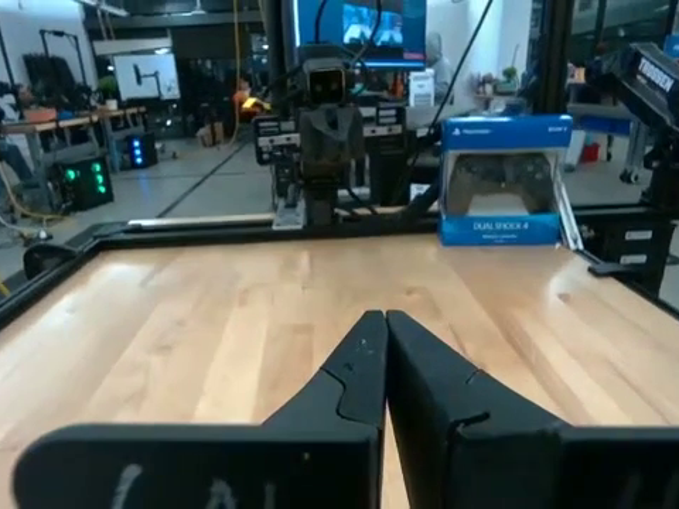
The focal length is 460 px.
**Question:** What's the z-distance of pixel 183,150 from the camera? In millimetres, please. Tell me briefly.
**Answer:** In camera coordinates, pixel 183,150 has a depth of 6258 mm.

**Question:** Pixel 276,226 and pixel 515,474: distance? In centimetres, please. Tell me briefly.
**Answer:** The vector from pixel 276,226 to pixel 515,474 has a length of 73.0 cm.

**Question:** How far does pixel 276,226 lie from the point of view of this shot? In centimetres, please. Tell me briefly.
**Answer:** Pixel 276,226 is at a depth of 75.9 cm.

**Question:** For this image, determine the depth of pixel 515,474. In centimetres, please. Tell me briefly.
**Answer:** The range from the camera to pixel 515,474 is 4.2 cm.

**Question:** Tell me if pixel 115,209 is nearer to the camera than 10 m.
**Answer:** Yes

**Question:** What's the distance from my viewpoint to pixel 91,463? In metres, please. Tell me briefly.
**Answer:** Pixel 91,463 has a depth from the camera of 0.035 m.

